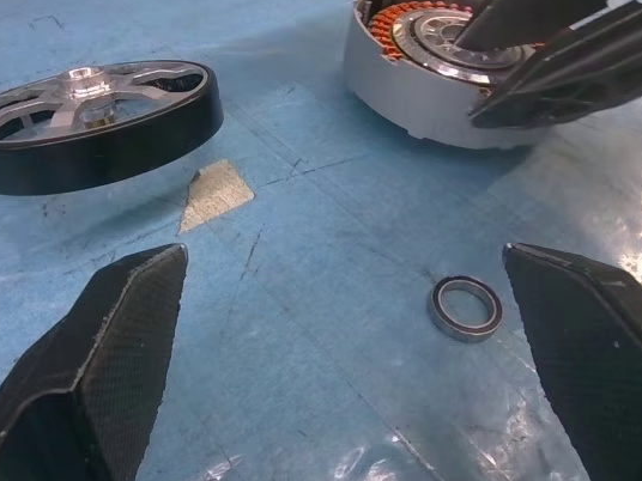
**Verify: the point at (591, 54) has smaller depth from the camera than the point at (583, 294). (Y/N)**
N.

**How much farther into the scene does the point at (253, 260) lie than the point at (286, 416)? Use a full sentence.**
The difference in camera distance, the point at (253, 260) minus the point at (286, 416), is 32 millimetres.

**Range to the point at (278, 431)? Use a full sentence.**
Seen from the camera, the point at (278, 431) lies at a depth of 109 millimetres.

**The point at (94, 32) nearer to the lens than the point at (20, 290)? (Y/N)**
N.

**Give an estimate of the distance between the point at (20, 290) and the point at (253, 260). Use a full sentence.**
A straight line from the point at (20, 290) to the point at (253, 260) would be 67 millimetres long.

